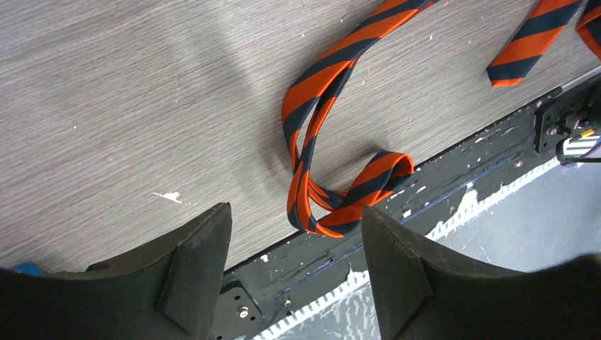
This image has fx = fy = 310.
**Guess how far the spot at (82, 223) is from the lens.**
approximately 23.4 centimetres

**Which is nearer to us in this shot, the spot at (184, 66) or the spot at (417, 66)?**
the spot at (184, 66)

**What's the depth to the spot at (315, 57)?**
approximately 24.7 centimetres

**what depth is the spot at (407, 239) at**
approximately 9.4 centimetres

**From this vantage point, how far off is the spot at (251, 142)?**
approximately 25.9 centimetres

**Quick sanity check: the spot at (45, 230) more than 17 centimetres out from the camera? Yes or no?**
yes

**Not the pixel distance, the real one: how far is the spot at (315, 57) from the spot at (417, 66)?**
approximately 10.7 centimetres

